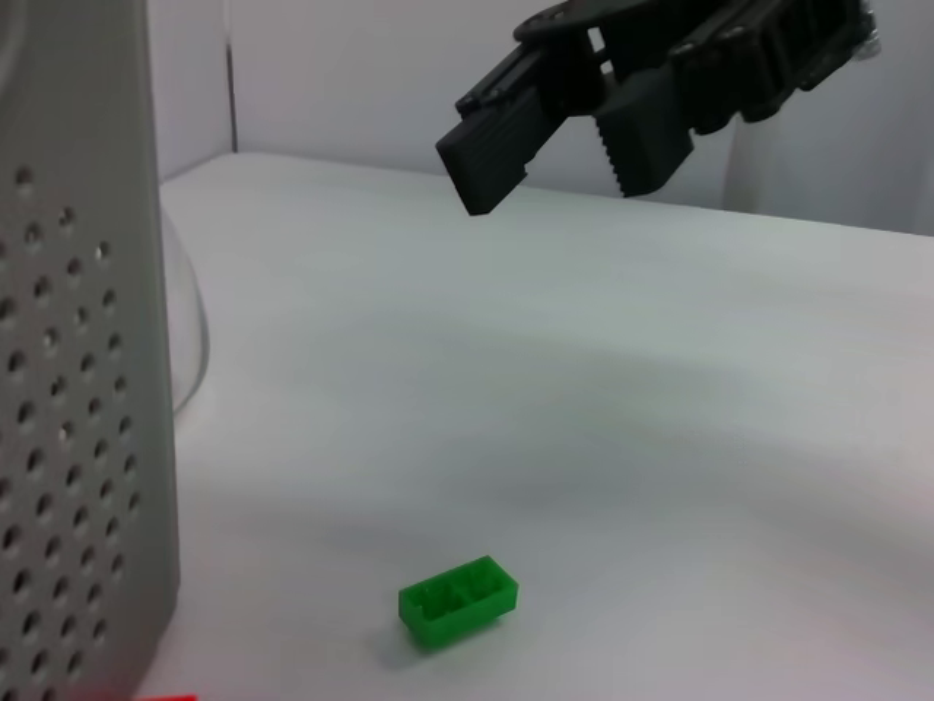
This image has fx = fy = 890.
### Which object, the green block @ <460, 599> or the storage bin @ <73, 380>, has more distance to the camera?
the green block

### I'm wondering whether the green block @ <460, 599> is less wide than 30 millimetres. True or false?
true

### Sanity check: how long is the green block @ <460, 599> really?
34 millimetres

